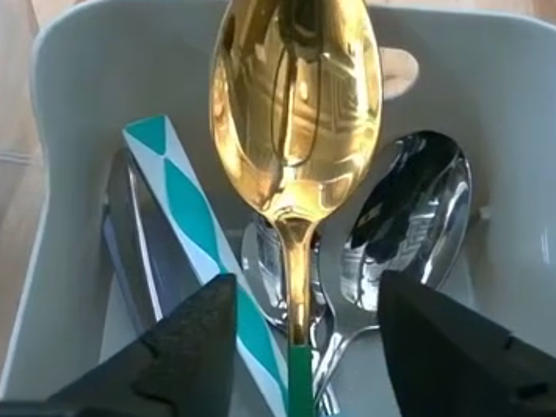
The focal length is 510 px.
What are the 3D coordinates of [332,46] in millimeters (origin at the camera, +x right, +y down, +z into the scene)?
(12, -34, 108)

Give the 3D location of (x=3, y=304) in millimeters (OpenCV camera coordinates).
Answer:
(-84, 29, 152)

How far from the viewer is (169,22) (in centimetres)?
12.7

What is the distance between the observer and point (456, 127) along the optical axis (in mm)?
158

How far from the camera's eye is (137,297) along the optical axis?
5.33 inches

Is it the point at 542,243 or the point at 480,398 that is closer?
the point at 480,398

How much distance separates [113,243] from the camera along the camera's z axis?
142 millimetres

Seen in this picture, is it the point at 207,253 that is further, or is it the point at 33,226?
the point at 33,226

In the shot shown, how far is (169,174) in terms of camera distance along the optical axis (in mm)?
142

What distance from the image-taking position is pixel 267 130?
0.108 m

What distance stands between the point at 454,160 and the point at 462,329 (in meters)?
0.091

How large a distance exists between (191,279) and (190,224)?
15mm

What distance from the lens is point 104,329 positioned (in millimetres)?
152

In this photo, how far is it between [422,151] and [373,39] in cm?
5.7

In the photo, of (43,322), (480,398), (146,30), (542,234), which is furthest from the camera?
(542,234)

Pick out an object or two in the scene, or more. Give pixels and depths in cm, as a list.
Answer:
- silver spoons (407, 223): 15.6 cm
- teal-white striped straw (212, 256): 13.7 cm
- white bin (541, 245): 14.9 cm

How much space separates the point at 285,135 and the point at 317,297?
0.068 meters

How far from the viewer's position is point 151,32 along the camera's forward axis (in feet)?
0.420
